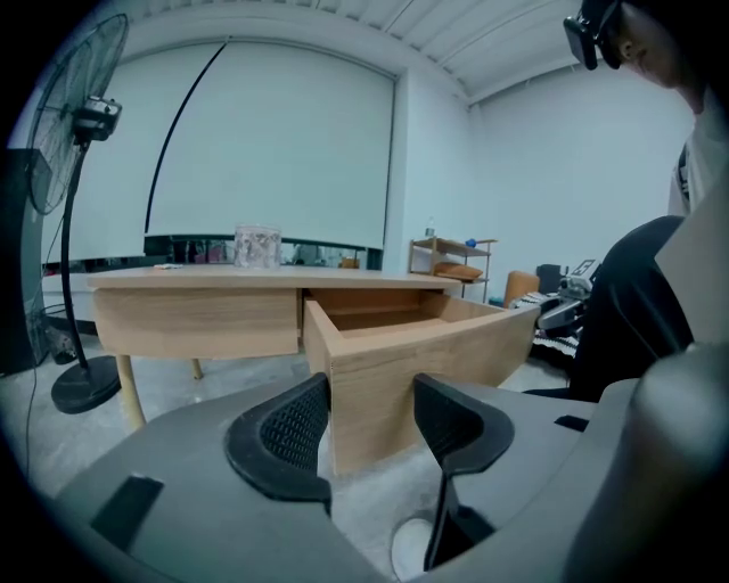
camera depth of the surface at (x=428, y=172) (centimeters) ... 120.6
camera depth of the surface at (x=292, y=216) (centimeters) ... 103.2
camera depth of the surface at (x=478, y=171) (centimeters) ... 147.8
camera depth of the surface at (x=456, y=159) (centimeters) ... 132.2
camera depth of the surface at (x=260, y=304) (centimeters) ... 23.2
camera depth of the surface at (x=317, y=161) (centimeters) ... 101.9
